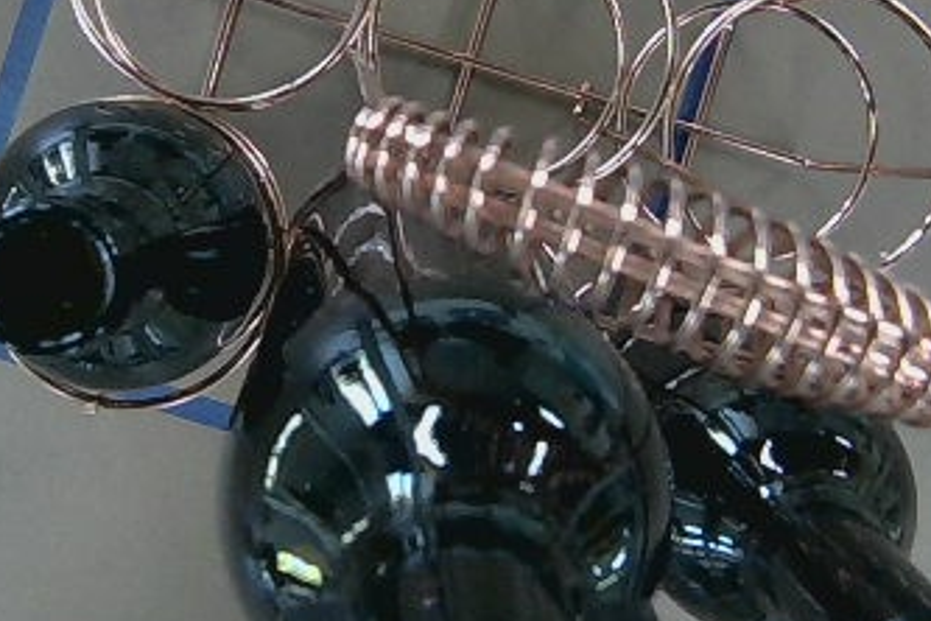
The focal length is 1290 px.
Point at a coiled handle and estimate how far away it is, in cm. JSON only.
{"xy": [700, 275], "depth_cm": 15.0}
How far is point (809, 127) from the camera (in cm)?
47.6
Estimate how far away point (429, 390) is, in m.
0.19
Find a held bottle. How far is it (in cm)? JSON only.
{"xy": [451, 434], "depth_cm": 18.4}
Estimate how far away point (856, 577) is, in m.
0.25
